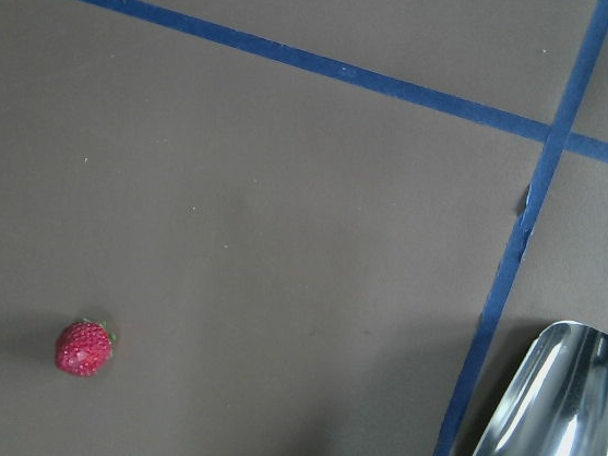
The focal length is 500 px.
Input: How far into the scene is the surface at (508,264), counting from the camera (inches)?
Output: 11.0 in
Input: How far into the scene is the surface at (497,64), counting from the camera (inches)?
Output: 10.7 in
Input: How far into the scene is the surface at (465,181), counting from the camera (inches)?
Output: 11.0 in
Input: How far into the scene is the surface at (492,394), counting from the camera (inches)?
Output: 11.3 in
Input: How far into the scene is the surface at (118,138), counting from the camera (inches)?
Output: 12.1 in
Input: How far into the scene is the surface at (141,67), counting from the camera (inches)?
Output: 11.9 in
